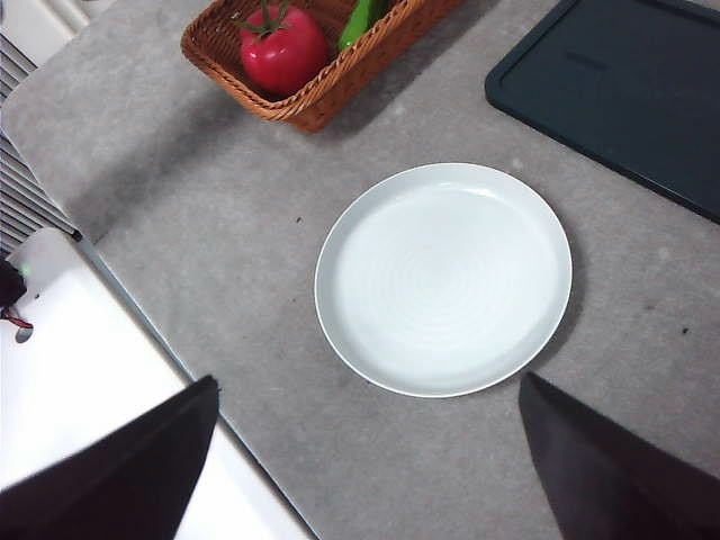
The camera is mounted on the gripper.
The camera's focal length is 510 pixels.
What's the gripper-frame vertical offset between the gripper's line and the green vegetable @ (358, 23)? About 11.3 centimetres up.
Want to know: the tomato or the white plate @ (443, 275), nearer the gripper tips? closer: the white plate
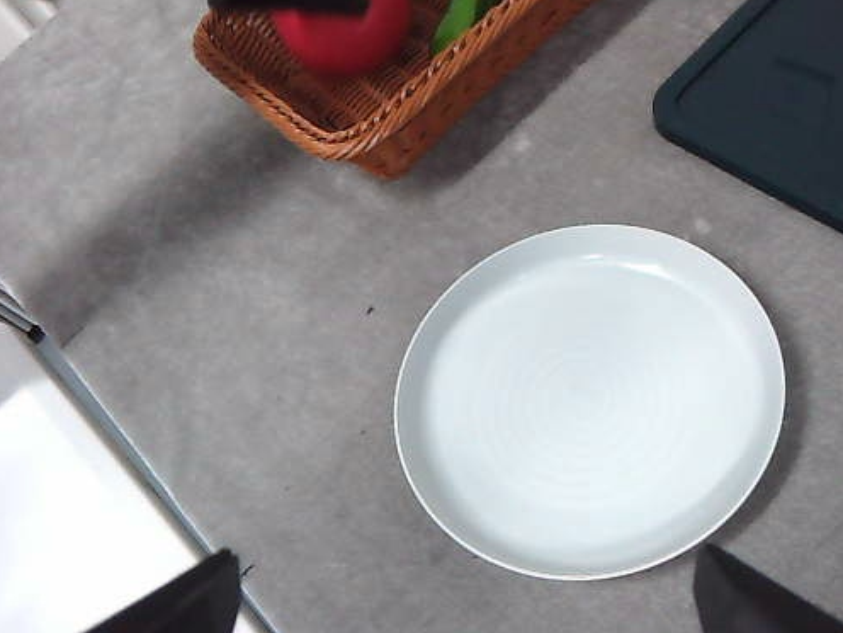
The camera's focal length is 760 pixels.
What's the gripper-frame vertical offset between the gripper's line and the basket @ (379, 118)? About 5.7 centimetres up.
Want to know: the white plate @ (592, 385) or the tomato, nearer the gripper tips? closer: the white plate
